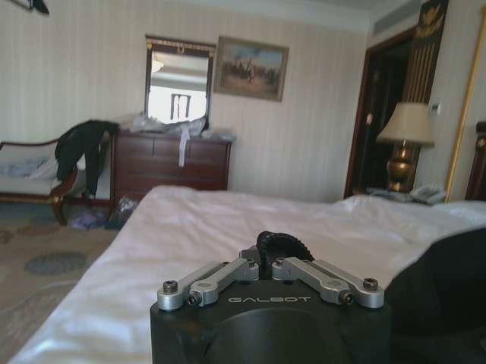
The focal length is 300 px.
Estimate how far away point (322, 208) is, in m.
1.612
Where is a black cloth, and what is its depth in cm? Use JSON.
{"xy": [81, 139], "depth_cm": 250.5}
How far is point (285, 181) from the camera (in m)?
3.679
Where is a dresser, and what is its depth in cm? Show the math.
Position in the image: (146, 157)
Endpoints: (112, 167), (228, 173)
Size in the image = √((228 − 112)² + (173 − 167)²) = 116 px
Actual size ≈ 113.4 cm
Distance = focal length × actual size ÷ size in the image = 300 × 113.4 ÷ 116 = 293.3 cm
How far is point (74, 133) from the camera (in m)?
2.520
